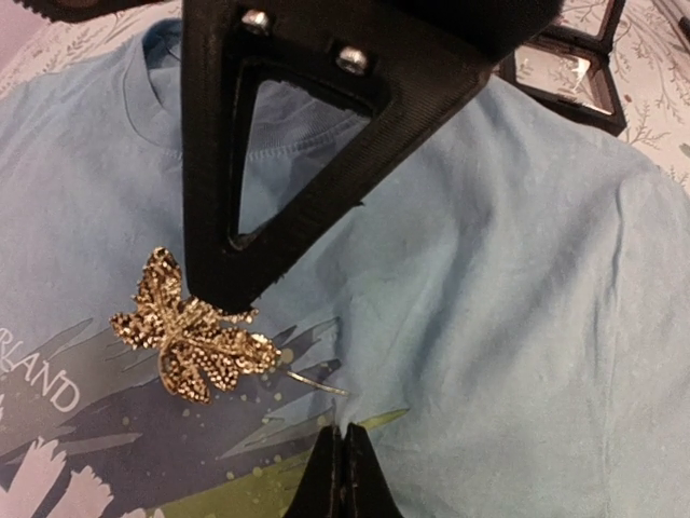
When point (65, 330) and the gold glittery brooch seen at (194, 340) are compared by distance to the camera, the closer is the gold glittery brooch seen at (194, 340).
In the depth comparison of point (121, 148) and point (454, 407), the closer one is point (454, 407).
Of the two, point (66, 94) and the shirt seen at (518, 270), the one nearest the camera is the shirt seen at (518, 270).
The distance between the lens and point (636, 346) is 10 cm.
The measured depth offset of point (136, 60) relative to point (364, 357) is 7 cm.
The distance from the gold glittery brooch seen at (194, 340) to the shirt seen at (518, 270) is 11 cm.
